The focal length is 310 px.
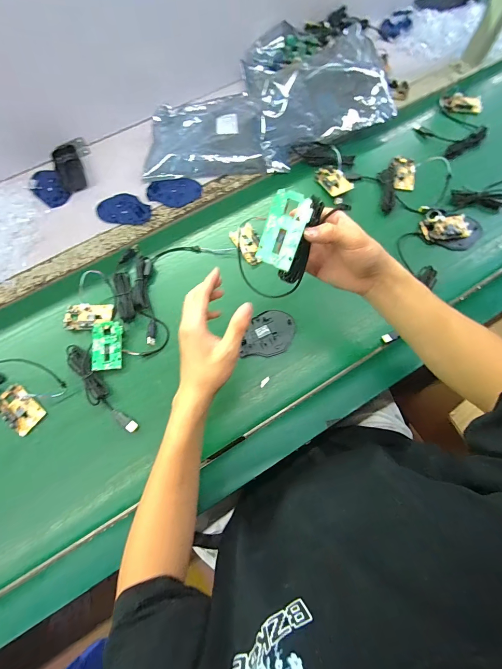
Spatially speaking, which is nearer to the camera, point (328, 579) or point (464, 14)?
point (328, 579)

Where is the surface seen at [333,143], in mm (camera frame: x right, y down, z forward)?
(171, -396, 641)

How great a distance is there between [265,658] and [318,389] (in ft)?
1.031

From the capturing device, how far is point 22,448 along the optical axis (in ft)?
1.561

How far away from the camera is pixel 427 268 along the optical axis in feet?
1.750

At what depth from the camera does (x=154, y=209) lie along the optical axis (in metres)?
0.615

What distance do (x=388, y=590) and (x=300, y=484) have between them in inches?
9.18

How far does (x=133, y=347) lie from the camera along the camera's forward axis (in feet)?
1.674

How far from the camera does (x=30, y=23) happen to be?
68.4 cm

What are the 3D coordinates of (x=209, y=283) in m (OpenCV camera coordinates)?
(-0.051, -0.062, 0.379)

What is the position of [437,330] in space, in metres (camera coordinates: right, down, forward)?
(0.224, -0.005, 0.371)

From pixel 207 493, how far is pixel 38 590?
247 millimetres

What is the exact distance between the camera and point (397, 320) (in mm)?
392

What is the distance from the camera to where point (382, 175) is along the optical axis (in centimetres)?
61.4

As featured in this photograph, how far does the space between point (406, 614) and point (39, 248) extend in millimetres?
733

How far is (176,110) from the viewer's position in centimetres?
67.2

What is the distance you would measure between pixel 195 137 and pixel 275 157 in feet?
0.570

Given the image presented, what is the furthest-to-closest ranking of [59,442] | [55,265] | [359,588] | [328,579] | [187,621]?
[55,265]
[59,442]
[187,621]
[328,579]
[359,588]

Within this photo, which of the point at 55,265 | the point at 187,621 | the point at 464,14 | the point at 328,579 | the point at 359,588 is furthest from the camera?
the point at 464,14

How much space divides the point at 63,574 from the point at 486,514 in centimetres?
50.6

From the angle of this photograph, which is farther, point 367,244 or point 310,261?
point 310,261

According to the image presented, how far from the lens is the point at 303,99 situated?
59.9 centimetres

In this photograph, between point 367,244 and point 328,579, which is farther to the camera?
point 367,244
